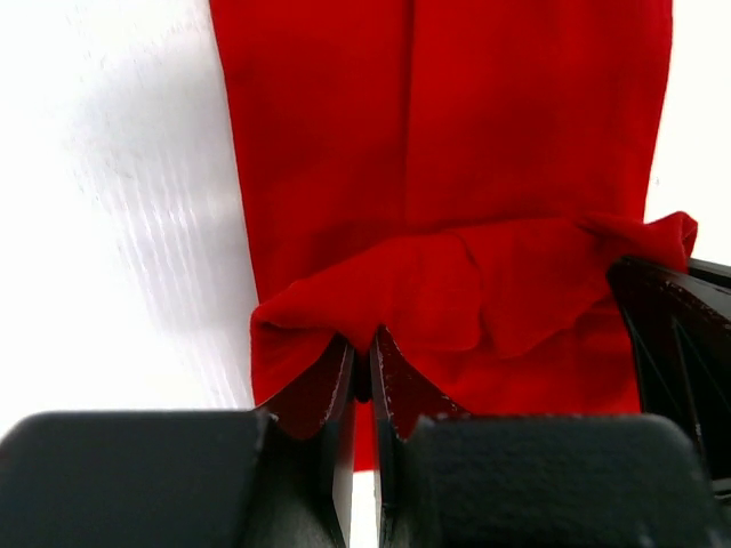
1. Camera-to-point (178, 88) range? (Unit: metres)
0.169 meters.
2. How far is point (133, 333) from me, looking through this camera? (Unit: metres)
0.192 meters.
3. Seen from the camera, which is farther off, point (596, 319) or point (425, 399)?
Point (596, 319).
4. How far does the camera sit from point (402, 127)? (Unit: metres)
0.173 meters.
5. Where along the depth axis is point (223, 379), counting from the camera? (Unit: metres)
0.201 meters.
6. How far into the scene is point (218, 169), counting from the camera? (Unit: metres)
0.178 meters.
